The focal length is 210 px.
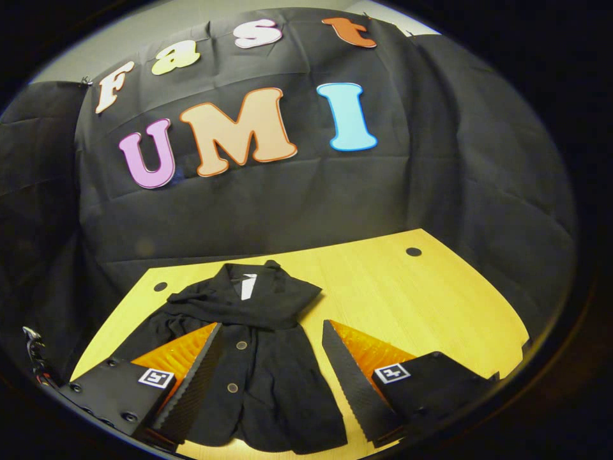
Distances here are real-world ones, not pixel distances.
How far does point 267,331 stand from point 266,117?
0.680m

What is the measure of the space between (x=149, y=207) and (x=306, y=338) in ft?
2.607

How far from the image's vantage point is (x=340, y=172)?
677 millimetres

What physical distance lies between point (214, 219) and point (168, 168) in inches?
11.40

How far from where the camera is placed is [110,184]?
1.989ft

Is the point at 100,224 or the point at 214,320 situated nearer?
the point at 214,320

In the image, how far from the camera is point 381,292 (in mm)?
451

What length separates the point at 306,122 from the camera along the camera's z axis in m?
0.610

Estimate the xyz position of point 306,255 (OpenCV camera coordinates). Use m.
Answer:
(0.003, 0.088, 0.656)

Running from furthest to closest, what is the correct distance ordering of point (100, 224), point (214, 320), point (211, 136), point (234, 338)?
point (100, 224)
point (211, 136)
point (214, 320)
point (234, 338)

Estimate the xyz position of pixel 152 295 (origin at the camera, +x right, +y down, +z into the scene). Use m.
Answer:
(-0.447, 0.213, 0.467)

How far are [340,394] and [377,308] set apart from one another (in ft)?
0.738

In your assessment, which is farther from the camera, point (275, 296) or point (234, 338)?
point (275, 296)

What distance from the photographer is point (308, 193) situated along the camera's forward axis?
0.701 meters

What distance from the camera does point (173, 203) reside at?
679mm

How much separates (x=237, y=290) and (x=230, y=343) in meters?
0.181

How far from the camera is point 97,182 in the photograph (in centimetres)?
58.8

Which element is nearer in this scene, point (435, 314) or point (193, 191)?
point (435, 314)

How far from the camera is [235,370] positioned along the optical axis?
0.855 ft

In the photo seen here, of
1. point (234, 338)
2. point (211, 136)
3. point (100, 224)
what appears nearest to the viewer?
point (234, 338)

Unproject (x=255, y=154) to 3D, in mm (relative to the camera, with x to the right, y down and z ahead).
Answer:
(-155, -286, 643)

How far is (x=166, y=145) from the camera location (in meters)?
0.582

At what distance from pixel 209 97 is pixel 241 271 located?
2.229ft
